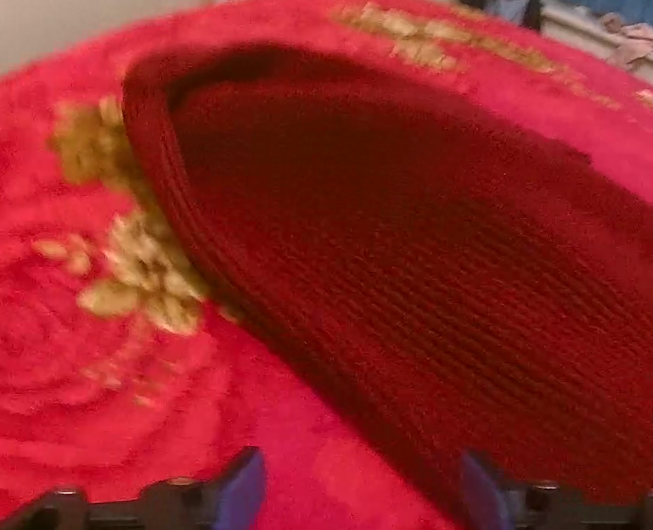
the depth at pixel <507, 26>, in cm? 119.3 cm.
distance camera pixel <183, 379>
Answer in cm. 21.4 cm.
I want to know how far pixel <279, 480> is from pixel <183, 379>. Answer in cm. 6.2 cm.
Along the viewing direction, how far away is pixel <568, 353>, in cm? 19.5 cm.
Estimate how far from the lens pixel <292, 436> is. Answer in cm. 20.1 cm.
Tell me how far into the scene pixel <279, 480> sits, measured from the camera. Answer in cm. 18.4 cm.
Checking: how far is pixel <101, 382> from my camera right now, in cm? 20.6 cm.
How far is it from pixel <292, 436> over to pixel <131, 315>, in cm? 9.9 cm.
